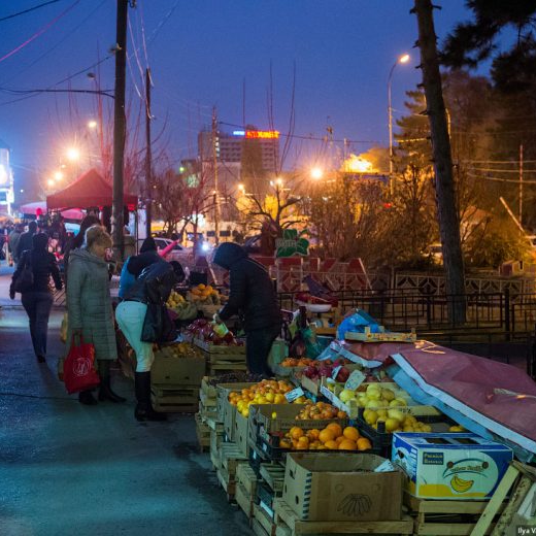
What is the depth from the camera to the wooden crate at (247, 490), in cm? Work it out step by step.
Opposite edges: (247, 461), (244, 513)
True size across the line of sight ≈ 36.8 cm
Apparent size = √((247 − 244)² + (513 − 461)²) = 52 px
Focal length ≈ 810 px
Depth = focal length × true size / apparent size = 810 × 36.8 / 52 = 573.2 cm
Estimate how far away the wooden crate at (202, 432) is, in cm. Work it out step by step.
Opposite edges: (199, 414), (202, 451)
True size across the line of sight ≈ 34.7 cm
Apparent size = √((202 − 199)² + (451 − 414)²) = 37 px
Depth = focal length × true size / apparent size = 810 × 34.7 / 37 = 759.6 cm
